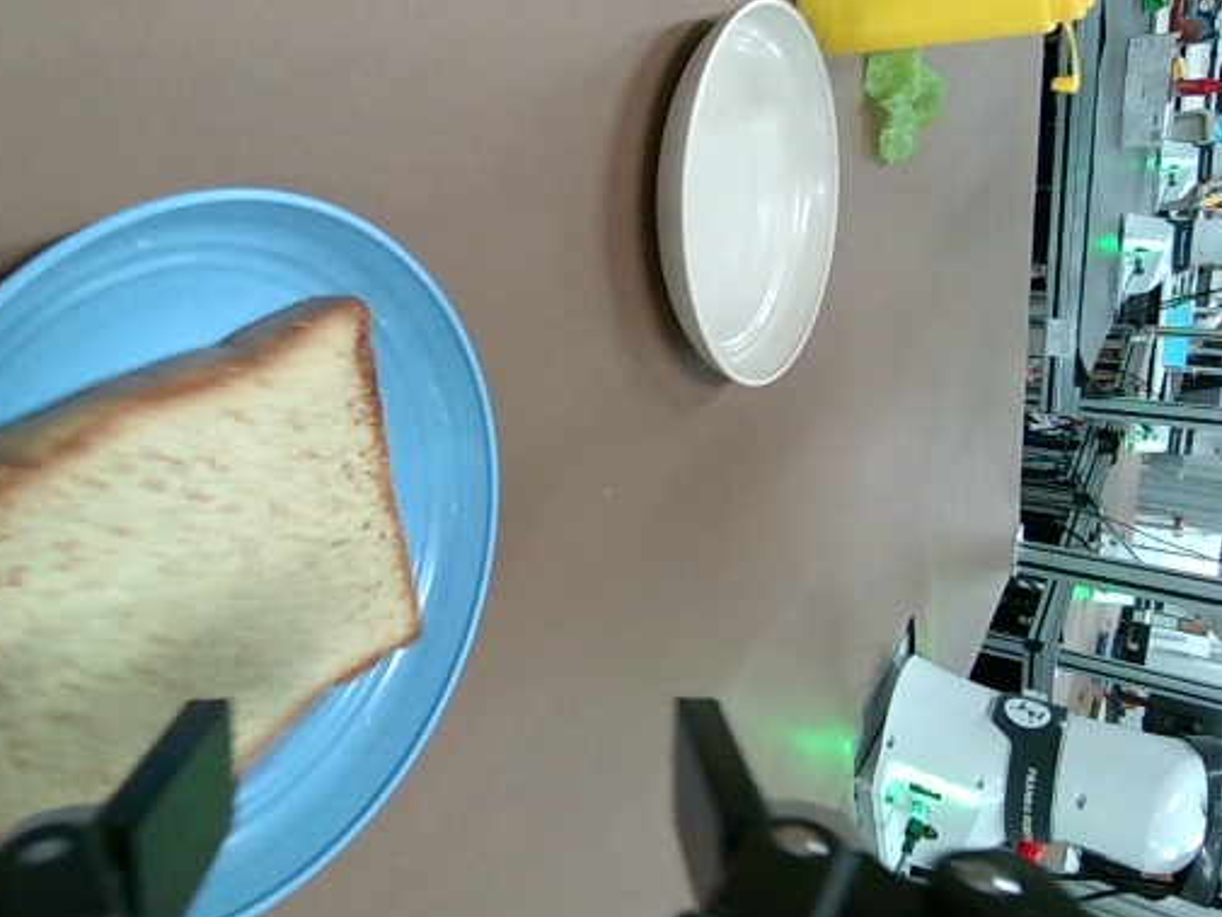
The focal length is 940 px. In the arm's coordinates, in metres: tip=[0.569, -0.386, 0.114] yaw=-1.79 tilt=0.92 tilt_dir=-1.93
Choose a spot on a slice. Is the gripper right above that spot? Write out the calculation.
Slice: at (180, 535)
Where the gripper would land: (147, 595)
Error right in the picture ≈ 0.011 m
Error up in the picture ≈ 0.012 m
Picture right, in the arm's axes = (cos(yaw), sin(yaw)) = (cos(-1.79), sin(-1.79)) = (-0.217, -0.976)
Picture up, in the arm's axes = (-sin(yaw), cos(yaw)) = (0.976, -0.217)
Move = error right × picture right + error up × picture up = 0.011 × (-0.217, -0.976) + 0.012 × (0.976, -0.217) = (0.009, -0.013) m
New position = tip + move = (0.569, -0.386) + (0.009, -0.013) = (0.578, -0.399) m
Length of the move = √(0.009² + (-0.013)²) = 0.016 m
Lined up (within 0.02 m)? 0.016 < 0.02, so yes
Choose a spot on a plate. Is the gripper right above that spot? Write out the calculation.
Plate: at (751, 139)
Where the gripper would land: (147, 595)
Error right in the picture ≈ 0.390 m
Error up in the picture ≈ 0.116 m
Picture right, in the arm's axes = (cos(yaw), sin(yaw)) = (cos(-1.79), sin(-1.79)) = (-0.217, -0.976)
Picture up, in the arm's axes = (-sin(yaw), cos(yaw)) = (0.976, -0.217)
Move = error right × picture right + error up × picture up = 0.390 × (-0.217, -0.976) + 0.116 × (0.976, -0.217) = (0.029, -0.406) m
New position = tip + move = (0.569, -0.386) + (0.029, -0.406) = (0.598, -0.792) m
Length of the move = √(0.029² + (-0.406)²) = 0.407 m
Lined up (within 0.02 m)? 0.407 ≥ 0.02, so no
